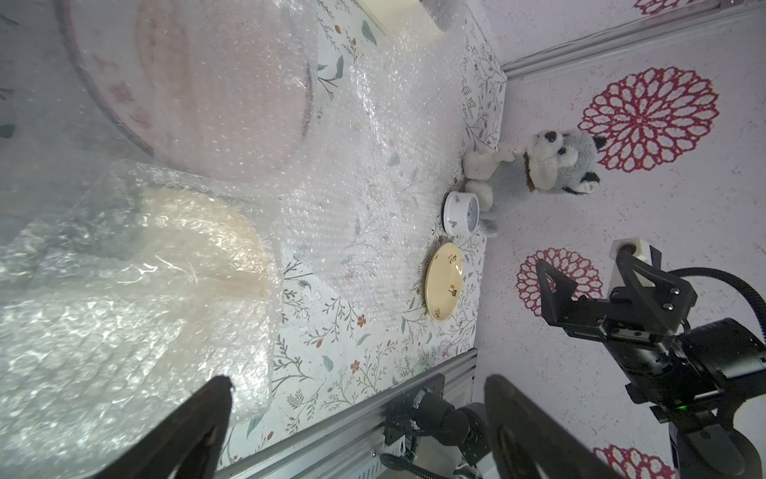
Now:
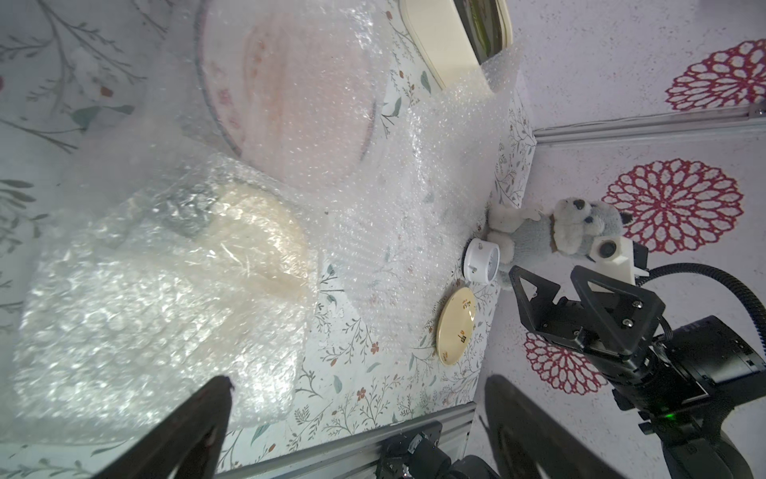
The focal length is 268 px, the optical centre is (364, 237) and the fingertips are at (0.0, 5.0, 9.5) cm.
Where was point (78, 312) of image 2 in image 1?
[1, 361]
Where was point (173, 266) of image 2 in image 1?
[104, 290]
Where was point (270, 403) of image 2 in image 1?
[246, 401]
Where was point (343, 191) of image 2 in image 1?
[286, 172]
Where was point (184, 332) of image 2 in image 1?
[136, 353]
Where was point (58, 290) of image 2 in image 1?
out of view
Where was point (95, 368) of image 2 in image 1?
[38, 411]
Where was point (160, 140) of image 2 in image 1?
[47, 159]
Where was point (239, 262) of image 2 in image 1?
[183, 270]
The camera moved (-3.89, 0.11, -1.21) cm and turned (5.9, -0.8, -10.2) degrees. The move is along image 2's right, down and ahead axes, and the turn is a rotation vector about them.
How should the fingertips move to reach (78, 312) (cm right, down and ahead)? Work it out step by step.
Match in image 1: (1, 361)
Lens distortion: small
With the camera's turn undone = (1, 361) rotated by (-5.9, 0.8, 10.2) degrees = (-22, 324)
Parallax in x = -22 − 78 = -100 px
Pixels from centre = -22 − 364 = -386 px
Depth = (focal length × move right − pixels from centre × move ahead) ÷ parallax = (268 × (-3.89) − (-386) × (-1.21)) ÷ (-100) = (-1042.52 − 467.06) ÷ (-100) = -1509.58 ÷ (-100) = 15.1 cm
Right of the camera ≈ -16.2 cm
Down from the camera ≈ 4.0 cm
Offset = (right, down, depth) − fingertips = (-16.2, 4.0, 15.1) − (0.0, 5.0, 9.5) = (-16.2, -1.0, 5.6) cm
If I closed now, would that point be between the fingertips? no
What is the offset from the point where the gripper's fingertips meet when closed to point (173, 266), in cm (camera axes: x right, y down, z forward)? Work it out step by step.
Match in image 1: (104, 290)
Lens distortion: small
With the camera's turn undone = (104, 290) rotated by (-5.9, 0.8, 10.2) degrees = (99, 271)
Parallax in x = 99 − 173 = -74 px
Pixels from centre = 99 − 364 = -265 px
Depth = (focal length × move right − pixels from centre × move ahead) ÷ parallax = (268 × (-3.89) − (-265) × (-1.21)) ÷ (-74) = (-1042.52 − 320.65) ÷ (-74) = -1363.17 ÷ (-74) = 18.4 cm
Right of the camera ≈ -13.1 cm
Down from the camera ≈ 1.8 cm
Offset = (right, down, depth) − fingertips = (-13.1, 1.8, 18.4) − (0.0, 5.0, 9.5) = (-13.1, -3.2, 8.9) cm
If I closed now, would that point be between the fingertips? no
